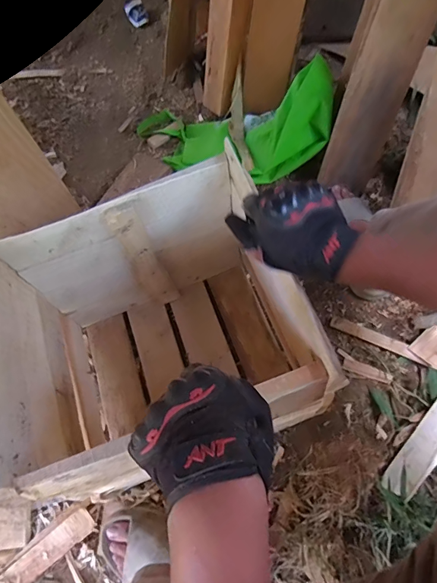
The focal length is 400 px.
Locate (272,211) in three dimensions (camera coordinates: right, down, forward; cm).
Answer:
(6.2, -9.1, 45.9)

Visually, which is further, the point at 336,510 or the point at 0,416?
the point at 336,510

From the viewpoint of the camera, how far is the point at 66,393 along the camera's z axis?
70.1 cm

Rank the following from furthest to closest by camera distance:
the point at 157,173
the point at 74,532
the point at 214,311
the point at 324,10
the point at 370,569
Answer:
the point at 324,10 → the point at 157,173 → the point at 214,311 → the point at 74,532 → the point at 370,569

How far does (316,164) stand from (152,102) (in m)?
0.59

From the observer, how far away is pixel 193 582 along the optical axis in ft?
0.74

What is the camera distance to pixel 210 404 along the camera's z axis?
0.29 m

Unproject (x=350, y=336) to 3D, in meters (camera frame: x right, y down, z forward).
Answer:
(0.281, 0.096, 0.861)

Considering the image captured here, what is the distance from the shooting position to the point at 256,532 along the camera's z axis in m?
0.24

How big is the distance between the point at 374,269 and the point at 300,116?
2.103ft

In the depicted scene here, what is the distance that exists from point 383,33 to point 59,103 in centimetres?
102.7

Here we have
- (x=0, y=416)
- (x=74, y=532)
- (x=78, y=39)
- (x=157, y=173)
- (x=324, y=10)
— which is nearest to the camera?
(x=0, y=416)

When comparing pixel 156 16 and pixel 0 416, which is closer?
pixel 0 416

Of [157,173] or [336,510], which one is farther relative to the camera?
[157,173]

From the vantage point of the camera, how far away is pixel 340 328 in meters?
0.87

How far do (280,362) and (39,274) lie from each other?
503 mm

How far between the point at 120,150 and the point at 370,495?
3.482ft

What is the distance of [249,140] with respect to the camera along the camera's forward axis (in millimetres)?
1055

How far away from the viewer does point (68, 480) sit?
18.40 inches

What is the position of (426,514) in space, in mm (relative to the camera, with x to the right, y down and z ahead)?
(344, 370, 677)

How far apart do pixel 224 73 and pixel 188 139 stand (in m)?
0.20

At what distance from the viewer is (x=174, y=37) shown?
1.28m

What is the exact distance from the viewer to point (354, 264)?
16.94 inches
